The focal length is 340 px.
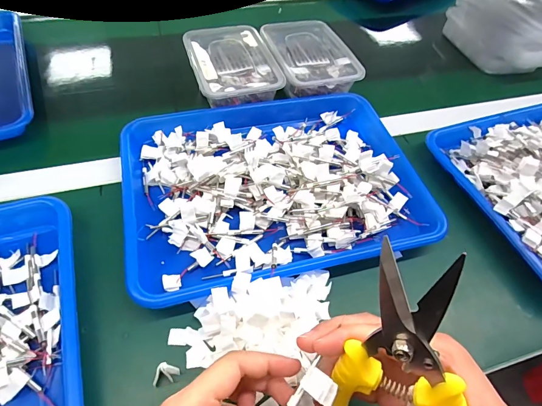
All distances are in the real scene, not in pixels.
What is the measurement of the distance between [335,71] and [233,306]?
36.8cm

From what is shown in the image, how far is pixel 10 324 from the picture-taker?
279mm

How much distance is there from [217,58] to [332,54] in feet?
0.56

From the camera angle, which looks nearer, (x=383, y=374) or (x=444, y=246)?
(x=383, y=374)

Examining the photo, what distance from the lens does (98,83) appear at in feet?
1.75

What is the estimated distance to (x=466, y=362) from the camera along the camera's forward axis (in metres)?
0.20

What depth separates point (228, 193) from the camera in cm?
36.5

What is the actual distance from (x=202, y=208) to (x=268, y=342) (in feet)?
0.49

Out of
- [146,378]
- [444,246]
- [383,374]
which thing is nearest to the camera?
[383,374]

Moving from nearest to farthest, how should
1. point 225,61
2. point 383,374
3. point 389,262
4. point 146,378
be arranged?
1. point 389,262
2. point 383,374
3. point 146,378
4. point 225,61

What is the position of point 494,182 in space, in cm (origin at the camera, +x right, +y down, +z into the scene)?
(26.8, -2.4, 41.0)

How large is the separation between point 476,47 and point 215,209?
579 mm

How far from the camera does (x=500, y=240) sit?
15.03 inches

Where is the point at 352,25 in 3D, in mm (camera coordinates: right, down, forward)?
(196, -429, 827)

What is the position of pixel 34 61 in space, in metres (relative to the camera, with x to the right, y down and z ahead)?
(-0.404, -0.242, 0.584)

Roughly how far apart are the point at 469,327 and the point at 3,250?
460 mm

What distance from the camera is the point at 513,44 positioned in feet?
1.82

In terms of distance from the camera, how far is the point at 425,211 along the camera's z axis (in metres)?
0.39

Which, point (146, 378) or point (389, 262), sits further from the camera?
point (146, 378)

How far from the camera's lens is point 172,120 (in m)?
0.44

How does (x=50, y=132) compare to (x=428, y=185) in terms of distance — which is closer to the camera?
(x=428, y=185)

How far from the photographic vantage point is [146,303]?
0.987 ft

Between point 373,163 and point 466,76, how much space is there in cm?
41.0
